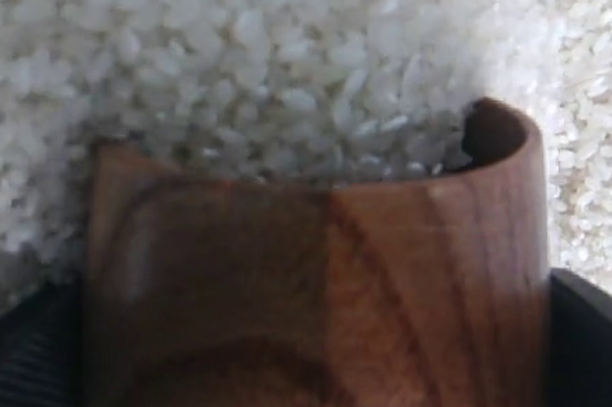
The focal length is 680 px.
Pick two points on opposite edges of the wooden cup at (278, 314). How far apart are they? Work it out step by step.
Actual size ≈ 6.6 cm
Opposite edges: (87, 314), (546, 314)
Size in pixels = 546 - 87 = 459 px
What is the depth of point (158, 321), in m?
0.083
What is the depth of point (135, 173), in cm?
8.5
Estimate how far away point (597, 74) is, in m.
0.146
